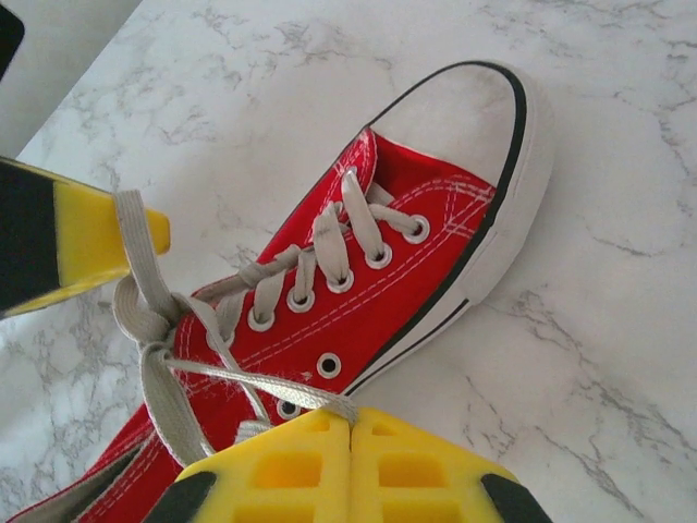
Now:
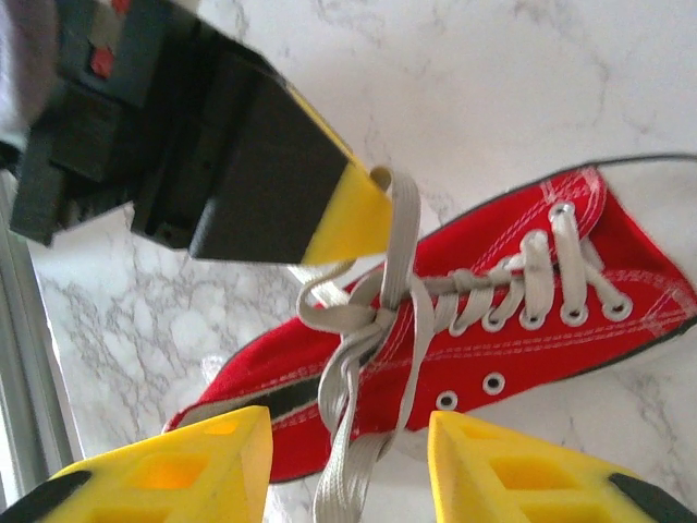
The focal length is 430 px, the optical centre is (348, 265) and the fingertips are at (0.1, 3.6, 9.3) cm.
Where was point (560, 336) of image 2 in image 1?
[375, 284]
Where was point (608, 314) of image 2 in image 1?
[412, 239]
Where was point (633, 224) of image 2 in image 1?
[405, 150]
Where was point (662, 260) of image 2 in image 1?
[436, 164]
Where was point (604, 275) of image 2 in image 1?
[391, 206]
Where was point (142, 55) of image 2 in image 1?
out of view
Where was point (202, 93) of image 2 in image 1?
out of view
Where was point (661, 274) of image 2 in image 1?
[438, 176]
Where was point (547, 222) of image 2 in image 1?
[340, 192]
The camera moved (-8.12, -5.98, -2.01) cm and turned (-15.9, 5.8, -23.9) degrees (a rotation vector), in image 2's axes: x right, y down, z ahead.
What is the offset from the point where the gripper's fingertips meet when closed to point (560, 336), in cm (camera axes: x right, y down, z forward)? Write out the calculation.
In image 1: (375, 284)
Lens distortion: small
With the camera's turn undone = (375, 284) rotated by (15.9, -5.8, 23.9) degrees = (347, 167)
Parallax in x = 347 - 560 = -213 px
Pixels from centre = 347 - 348 = -1 px
Depth = (focal length × move right - pixels from centre × move ahead) / parallax = (430 × (-8.12) - (-1) × (-2.01)) / (-213) = (-3491.6 - 2.01) / (-213) = -3493.61 / (-213) = 16.4 cm
Right of the camera = (x - centre x) × depth / focal length = (560 - 348) × 16.4 / 430 = 8.1 cm
Down from the camera = (y - centre y) × depth / focal length = (336 - 265) × 16.4 / 430 = 2.7 cm
Offset = (right, down, depth) - fingertips = (8.1, 2.7, 16.4) - (0.1, 3.6, 9.3) = (8.0, -0.9, 7.1) cm
Between the fingers? no
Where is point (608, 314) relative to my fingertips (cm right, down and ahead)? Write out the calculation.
In image 1: (412, 239)
Lens distortion: small
With the camera's turn undone = (412, 239) rotated by (15.9, -5.8, 23.9) degrees = (402, 139)
Parallax in x = 402 - 608 = -206 px
Pixels from centre = 402 - 348 = 54 px
Depth = (focal length × move right - pixels from centre × move ahead) / parallax = (430 × (-8.12) - 54 × (-2.01)) / (-206) = (-3491.6 - (-108.54)) / (-206) = -3383.06 / (-206) = 16.4 cm
Right of the camera = (x - centre x) × depth / focal length = (608 - 348) × 16.4 / 430 = 9.9 cm
Down from the camera = (y - centre y) × depth / focal length = (314 - 265) × 16.4 / 430 = 1.9 cm
Offset = (right, down, depth) - fingertips = (9.9, 1.9, 16.4) - (0.1, 3.6, 9.3) = (9.8, -1.7, 7.1) cm
Between the fingers? no
